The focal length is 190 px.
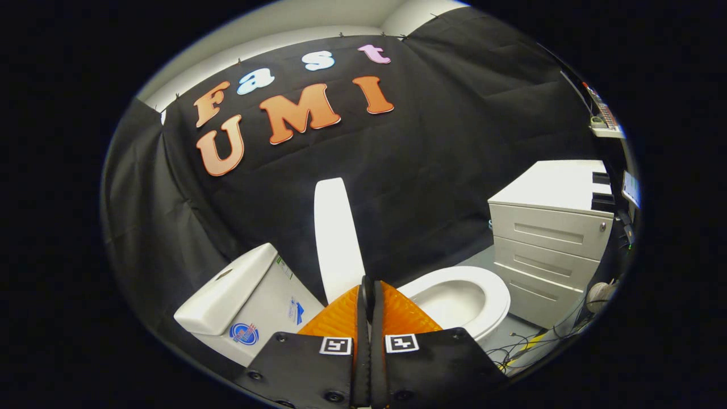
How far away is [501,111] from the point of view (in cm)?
97.2

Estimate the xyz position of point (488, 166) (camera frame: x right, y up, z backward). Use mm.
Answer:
(858, 380, -1109)

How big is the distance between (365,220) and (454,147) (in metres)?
0.782

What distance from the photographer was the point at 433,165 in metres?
1.047

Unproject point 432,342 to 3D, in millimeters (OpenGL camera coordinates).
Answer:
(29, -68, -61)

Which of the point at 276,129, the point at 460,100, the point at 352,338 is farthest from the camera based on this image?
the point at 460,100

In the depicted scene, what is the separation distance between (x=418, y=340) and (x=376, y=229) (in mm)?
998

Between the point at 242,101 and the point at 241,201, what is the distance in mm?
679

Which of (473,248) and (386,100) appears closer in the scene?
(386,100)

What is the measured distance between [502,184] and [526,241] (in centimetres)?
102.0

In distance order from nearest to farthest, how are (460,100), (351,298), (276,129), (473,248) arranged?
(351,298)
(276,129)
(460,100)
(473,248)

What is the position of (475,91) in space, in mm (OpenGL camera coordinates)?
(778, 1020, -918)

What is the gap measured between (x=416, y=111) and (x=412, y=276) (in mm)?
1246

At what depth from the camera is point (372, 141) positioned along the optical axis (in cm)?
93.4

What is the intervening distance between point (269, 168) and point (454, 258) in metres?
1.351

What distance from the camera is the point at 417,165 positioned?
1.026m

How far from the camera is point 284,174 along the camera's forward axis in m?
0.869

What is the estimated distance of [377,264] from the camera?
1.128 m

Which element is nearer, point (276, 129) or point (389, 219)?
point (276, 129)

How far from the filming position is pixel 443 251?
121.0 cm

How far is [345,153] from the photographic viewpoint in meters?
0.918

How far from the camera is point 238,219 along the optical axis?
86.1 cm
